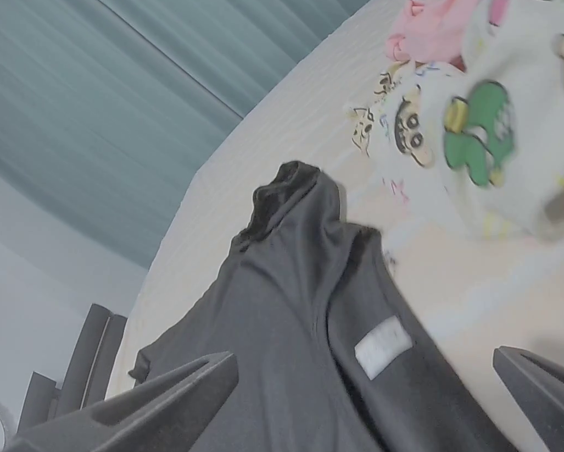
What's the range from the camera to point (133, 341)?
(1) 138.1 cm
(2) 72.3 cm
(2)
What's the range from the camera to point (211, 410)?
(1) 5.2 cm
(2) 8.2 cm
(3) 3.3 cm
(2)
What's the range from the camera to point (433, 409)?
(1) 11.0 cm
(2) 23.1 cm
(1)
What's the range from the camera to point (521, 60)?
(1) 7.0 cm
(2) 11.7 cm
(1)
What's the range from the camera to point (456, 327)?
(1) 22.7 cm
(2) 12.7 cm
(2)
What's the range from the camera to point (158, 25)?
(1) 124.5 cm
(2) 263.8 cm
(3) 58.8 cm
(1)
